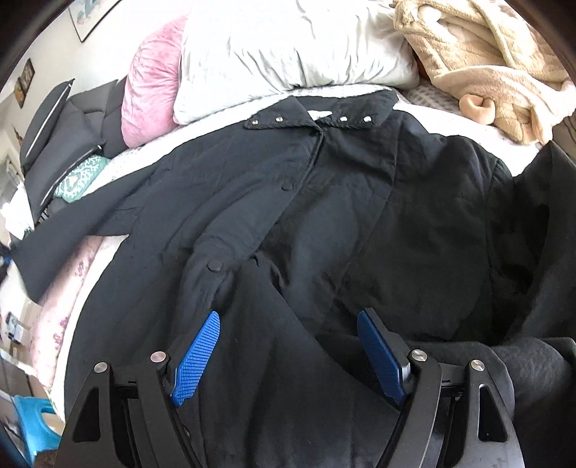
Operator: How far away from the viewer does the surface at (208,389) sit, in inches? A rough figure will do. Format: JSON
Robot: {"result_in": 5}
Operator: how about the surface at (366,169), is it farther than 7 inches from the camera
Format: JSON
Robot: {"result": true}
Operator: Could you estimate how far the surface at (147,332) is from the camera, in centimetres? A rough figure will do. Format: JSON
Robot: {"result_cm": 20}
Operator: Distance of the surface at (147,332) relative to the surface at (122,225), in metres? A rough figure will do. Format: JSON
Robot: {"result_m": 0.21}
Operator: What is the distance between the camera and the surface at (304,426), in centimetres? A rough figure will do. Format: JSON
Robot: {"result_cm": 10}
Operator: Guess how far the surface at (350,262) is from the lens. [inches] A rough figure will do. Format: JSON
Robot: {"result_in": 7}
